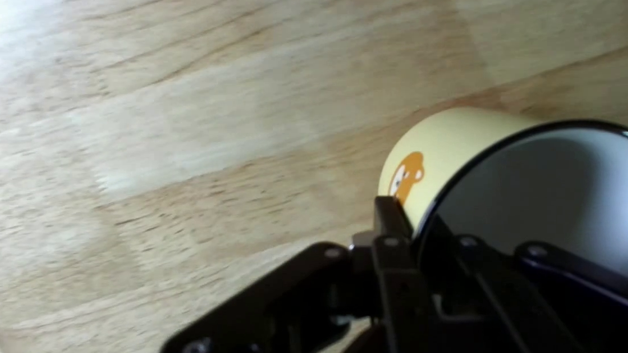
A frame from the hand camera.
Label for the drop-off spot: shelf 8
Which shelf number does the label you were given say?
The label says shelf 8.
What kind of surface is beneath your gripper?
A light wooden surface
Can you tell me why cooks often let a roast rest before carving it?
Resting helps the meat hold on to its juices when it is cut.
Which is closer to the camera if you compare point (574, 348) and point (228, 14)?
point (574, 348)
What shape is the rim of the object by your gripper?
The rim is round.
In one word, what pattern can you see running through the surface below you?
Grain
How far away does the cup at (465, 140) sit from the point where this was shot, in mm?
~143 mm
